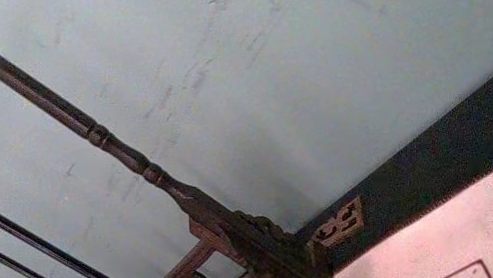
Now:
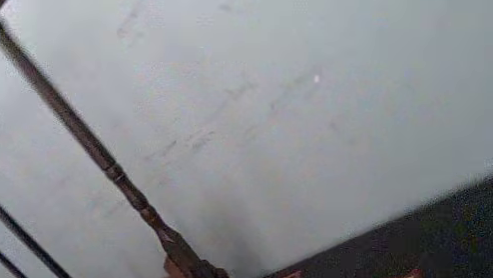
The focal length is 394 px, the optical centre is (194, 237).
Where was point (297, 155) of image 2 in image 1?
[320, 54]
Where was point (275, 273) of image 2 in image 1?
[334, 204]
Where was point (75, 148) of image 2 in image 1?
[69, 130]
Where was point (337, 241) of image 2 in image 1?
[398, 147]
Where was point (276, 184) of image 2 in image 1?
[303, 99]
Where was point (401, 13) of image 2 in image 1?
out of view
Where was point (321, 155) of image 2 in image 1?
[350, 43]
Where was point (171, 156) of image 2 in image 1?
[172, 105]
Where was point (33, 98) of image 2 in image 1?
[8, 88]
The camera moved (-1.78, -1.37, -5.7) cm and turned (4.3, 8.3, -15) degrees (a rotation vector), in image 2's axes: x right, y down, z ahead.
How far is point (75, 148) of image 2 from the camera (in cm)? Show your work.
Same point in image 1: (69, 130)
Lens distortion: small
With the camera's turn undone = (69, 130) rotated by (-4.3, -8.3, 15) degrees = (37, 119)
Parallax in x = 37 − 75 = -38 px
Pixels from centre = 37 − 194 = -157 px
Depth = (focal length × move right − pixels from centre × move ahead) / parallax = (394 × (-1.78) − (-157) × (-5.7)) / (-38) = (-701.32 − 894.9) / (-38) = -1596.22 / (-38) = 42.0 cm
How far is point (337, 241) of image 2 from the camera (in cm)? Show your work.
Same point in image 1: (398, 147)
Lens distortion: small
With the camera's turn undone = (398, 147) rotated by (-4.3, -8.3, 15) degrees = (340, 226)
Parallax in y = 226 − 241 = -15 px
Pixels from centre = 226 − 237 = -11 px
Depth = (focal length × move down − pixels from centre × move ahead) / parallax = (394 × (-1.37) − (-11) × (-5.7)) / (-15) = (-539.78 − 62.7) / (-15) = -602.48 / (-15) = 40.2 cm
